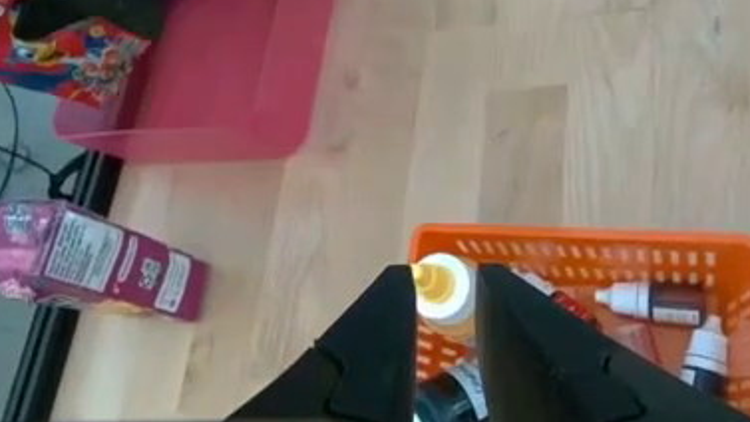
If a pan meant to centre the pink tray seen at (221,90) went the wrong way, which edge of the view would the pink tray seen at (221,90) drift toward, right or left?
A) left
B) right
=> A
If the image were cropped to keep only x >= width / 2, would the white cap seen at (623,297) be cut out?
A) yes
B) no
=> B
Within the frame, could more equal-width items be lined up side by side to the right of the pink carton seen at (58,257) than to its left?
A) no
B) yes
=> B
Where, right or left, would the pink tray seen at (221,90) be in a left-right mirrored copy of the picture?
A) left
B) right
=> B
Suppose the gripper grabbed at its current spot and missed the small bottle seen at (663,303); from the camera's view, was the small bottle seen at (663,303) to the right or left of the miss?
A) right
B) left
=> A
